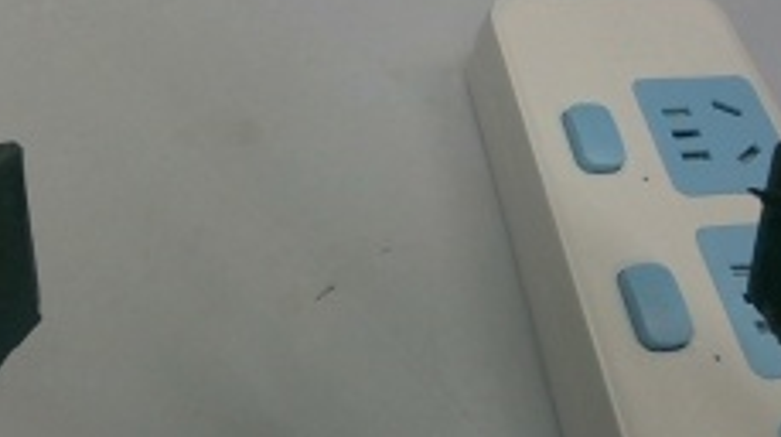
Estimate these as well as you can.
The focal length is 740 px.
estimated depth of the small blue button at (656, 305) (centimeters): 15.6
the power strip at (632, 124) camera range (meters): 0.184
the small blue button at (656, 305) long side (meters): 0.019
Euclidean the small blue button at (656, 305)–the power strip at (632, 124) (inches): 1.9
